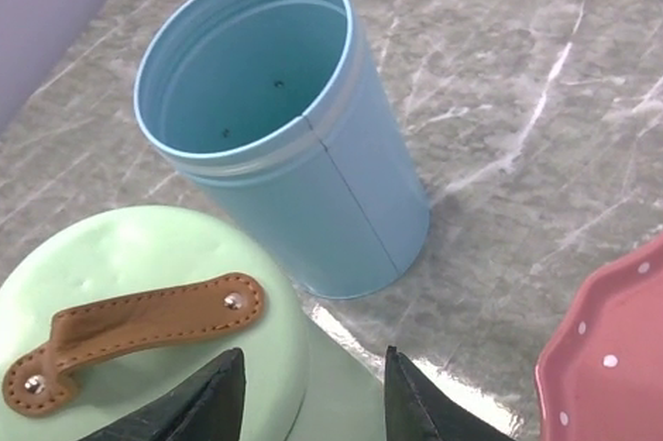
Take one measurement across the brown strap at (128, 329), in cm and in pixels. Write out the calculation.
True span ≈ 8.0 cm
Opposite edges: (3, 385), (248, 277)
Span in pixels = √((248 - 3)² + (385 - 277)²) = 268 px
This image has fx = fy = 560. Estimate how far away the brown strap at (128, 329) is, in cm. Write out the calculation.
Distance from the camera = focal length · true span / span in pixels = 560 · 8.0 / 268 = 16.7 cm
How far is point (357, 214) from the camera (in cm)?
27.3
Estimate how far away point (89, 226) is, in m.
0.189
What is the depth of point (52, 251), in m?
0.185
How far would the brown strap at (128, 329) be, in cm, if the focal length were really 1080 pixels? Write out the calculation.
Distance from the camera = focal length · true span / span in pixels = 1080 · 8.0 / 268 = 32.2 cm
